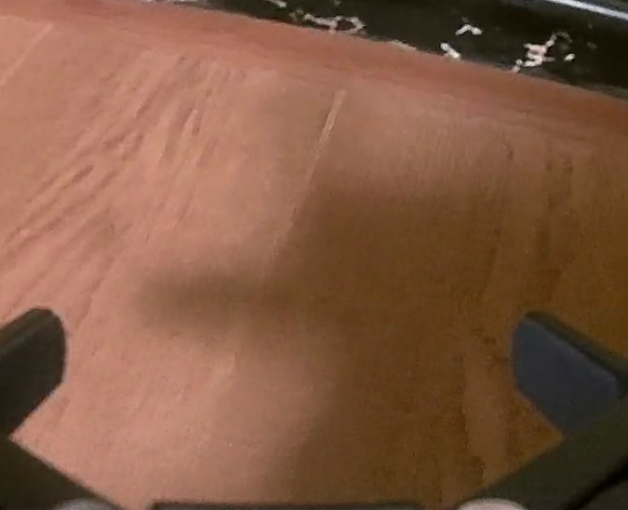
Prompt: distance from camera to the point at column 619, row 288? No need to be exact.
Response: 0.29 meters

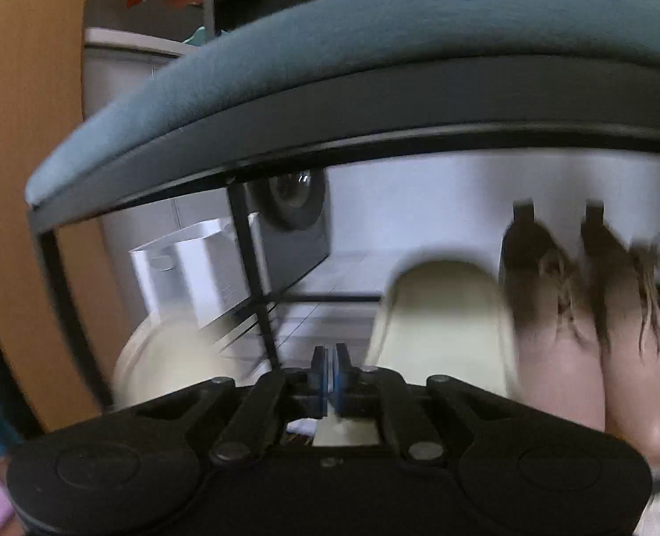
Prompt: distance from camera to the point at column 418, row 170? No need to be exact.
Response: 1.40 meters

